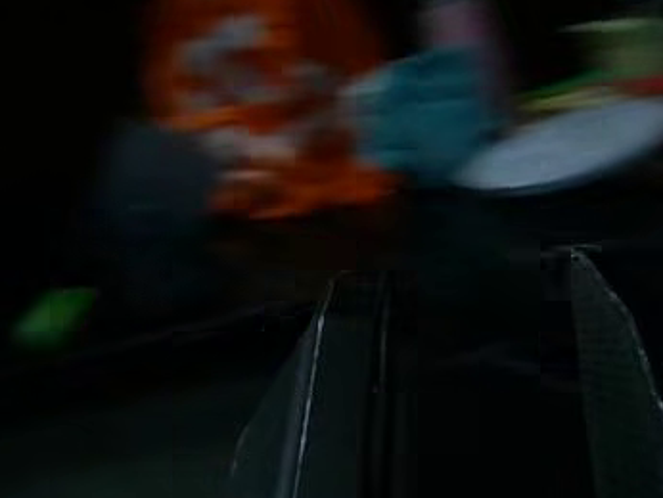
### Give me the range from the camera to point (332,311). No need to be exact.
4 inches.

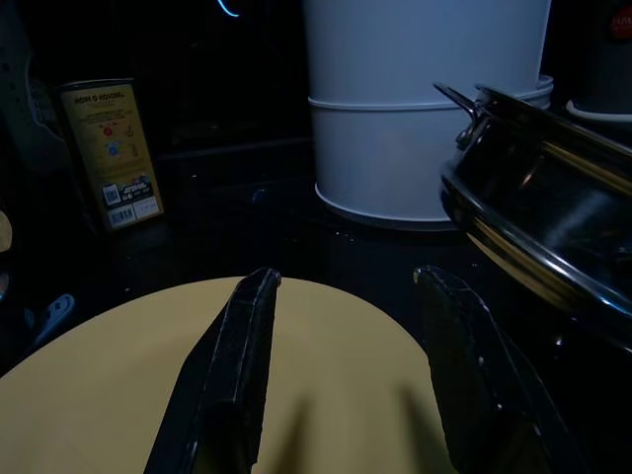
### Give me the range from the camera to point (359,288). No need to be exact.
11 inches.

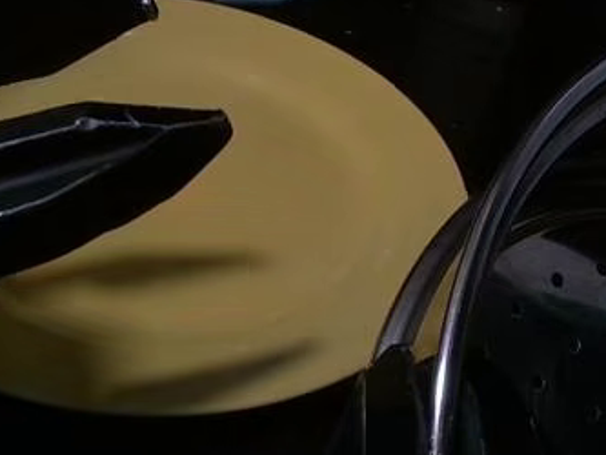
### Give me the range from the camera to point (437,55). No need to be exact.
15 inches.

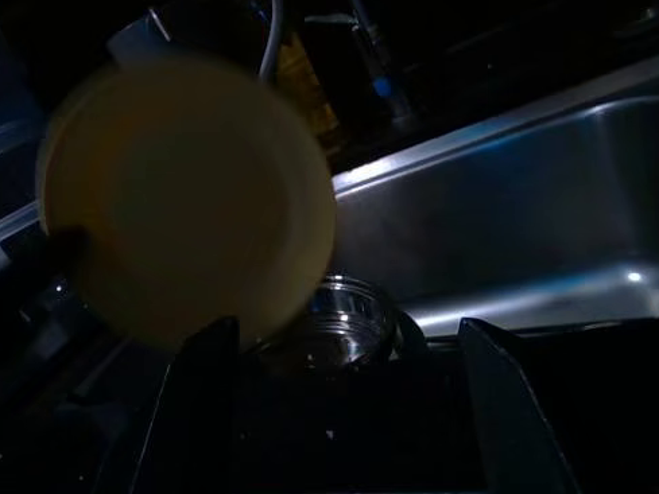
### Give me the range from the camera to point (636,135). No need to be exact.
18 inches.

